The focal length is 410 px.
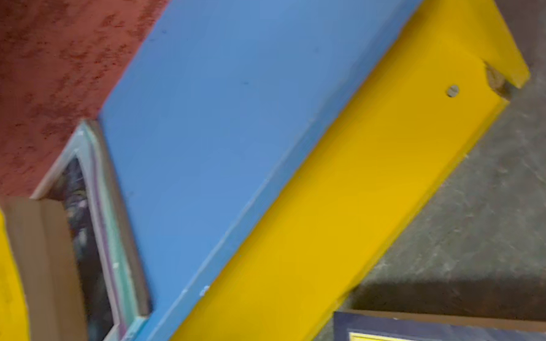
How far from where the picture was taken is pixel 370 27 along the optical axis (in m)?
0.189

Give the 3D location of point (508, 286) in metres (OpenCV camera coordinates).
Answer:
(0.152, 0.071, 0.243)

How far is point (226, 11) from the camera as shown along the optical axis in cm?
28.4

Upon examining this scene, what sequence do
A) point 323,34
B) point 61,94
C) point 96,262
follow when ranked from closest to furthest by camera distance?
point 323,34, point 96,262, point 61,94

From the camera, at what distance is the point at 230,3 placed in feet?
0.924

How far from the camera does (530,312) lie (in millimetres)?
230

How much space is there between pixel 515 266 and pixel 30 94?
0.499 metres

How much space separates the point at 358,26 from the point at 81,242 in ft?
0.770

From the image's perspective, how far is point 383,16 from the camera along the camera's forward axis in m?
0.186

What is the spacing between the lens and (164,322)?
0.794ft

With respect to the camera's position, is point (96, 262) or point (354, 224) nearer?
point (96, 262)

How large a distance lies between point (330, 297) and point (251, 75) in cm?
17.7

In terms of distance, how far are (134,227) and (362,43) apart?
0.182 metres

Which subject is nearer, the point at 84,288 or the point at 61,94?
the point at 84,288

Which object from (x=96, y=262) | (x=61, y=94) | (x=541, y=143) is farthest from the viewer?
(x=61, y=94)

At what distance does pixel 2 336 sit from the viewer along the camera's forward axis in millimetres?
282

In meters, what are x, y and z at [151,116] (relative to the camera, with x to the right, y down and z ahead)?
(-0.079, -0.035, 0.314)

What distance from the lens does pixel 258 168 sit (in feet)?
0.719

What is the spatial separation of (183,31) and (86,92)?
0.241 metres

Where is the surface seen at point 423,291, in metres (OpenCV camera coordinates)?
(0.110, 0.082, 0.285)

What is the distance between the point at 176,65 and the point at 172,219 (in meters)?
0.107

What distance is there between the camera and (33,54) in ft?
1.521

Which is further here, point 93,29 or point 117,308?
point 93,29
